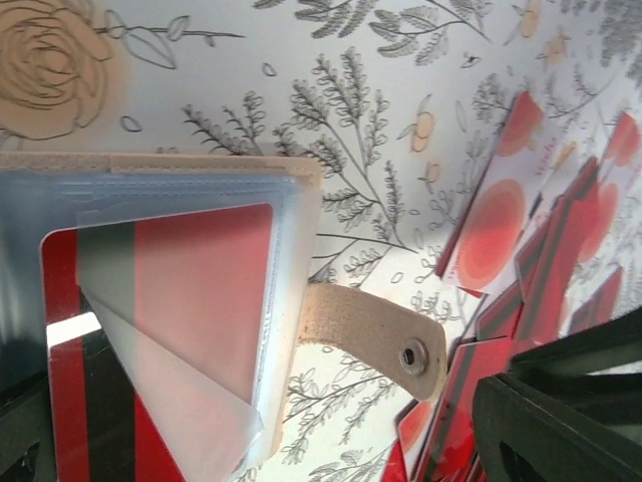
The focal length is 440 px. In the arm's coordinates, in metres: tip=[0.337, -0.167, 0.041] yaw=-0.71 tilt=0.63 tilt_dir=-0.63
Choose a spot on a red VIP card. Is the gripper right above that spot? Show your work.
Red VIP card: pixel (482, 356)
Spot straight below the gripper: (220, 346)
Error right in the image ≈ 0.160 m
Error up in the image ≈ -0.082 m
Image right, in the arm's axes = (cos(yaw), sin(yaw)) = (cos(-0.71), sin(-0.71)) = (0.758, -0.652)
Image up, in the arm's axes = (-sin(yaw), cos(yaw)) = (0.652, 0.758)
Move = error right · image right + error up · image up = 0.160 · (0.758, -0.652) + (-0.082) · (0.652, 0.758) = (0.068, -0.166) m
Target = tip + move = (0.337, -0.167) + (0.068, -0.166) = (0.405, -0.333) m
Length of the move = √(0.068² + (-0.166)²) = 0.179 m
Lined up (within 0.02 m)? 0.179 ≥ 0.02, so no
